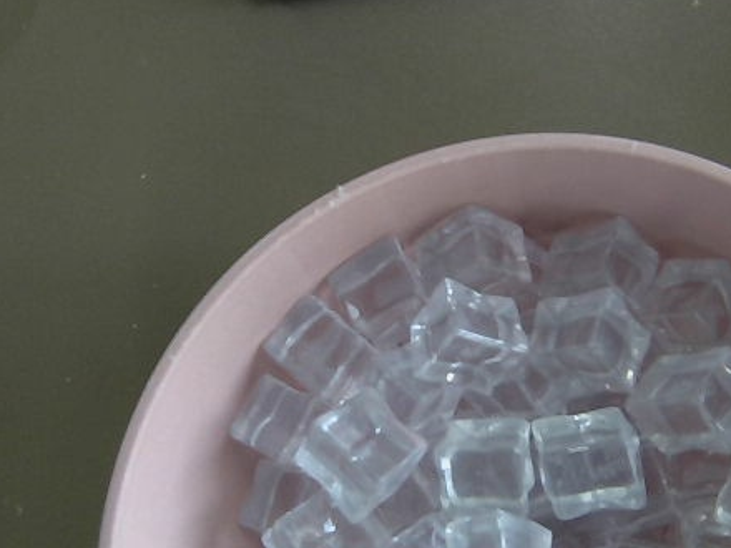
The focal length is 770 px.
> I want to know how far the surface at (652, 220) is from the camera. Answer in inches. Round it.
8 in.
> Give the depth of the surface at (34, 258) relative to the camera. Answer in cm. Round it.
29 cm.
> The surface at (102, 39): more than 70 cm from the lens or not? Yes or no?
No.
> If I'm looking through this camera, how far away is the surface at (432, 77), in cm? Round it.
28 cm.
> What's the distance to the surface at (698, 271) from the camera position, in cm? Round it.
20 cm.
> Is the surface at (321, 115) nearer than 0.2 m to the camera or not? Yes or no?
No.
